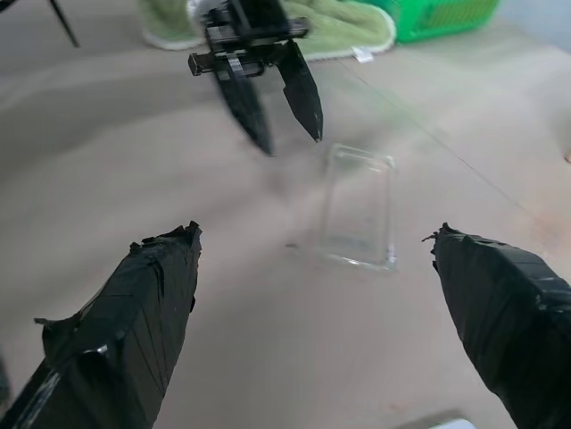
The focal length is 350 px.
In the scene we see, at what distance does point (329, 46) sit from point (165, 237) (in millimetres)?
384

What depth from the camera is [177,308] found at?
0.08 meters

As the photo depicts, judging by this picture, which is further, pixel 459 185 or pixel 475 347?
pixel 459 185

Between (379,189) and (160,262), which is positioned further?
(379,189)

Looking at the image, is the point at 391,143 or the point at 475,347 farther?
the point at 391,143

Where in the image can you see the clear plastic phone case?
(359, 207)

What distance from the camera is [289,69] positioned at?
0.903 feet

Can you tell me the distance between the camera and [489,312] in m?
0.07

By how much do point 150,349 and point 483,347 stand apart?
0.07 meters

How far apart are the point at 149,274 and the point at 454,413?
202 millimetres

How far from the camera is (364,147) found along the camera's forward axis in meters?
0.33

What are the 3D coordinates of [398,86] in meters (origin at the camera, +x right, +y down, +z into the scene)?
(0.137, -0.149, 0.409)

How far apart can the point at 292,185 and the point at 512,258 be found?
0.22 metres

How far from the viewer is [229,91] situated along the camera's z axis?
0.798 feet

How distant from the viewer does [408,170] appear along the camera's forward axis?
1.040 feet

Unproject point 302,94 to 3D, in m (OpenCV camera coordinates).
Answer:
(0.017, -0.093, 0.273)

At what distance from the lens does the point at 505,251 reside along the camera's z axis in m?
0.07

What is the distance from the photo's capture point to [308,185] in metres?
0.29
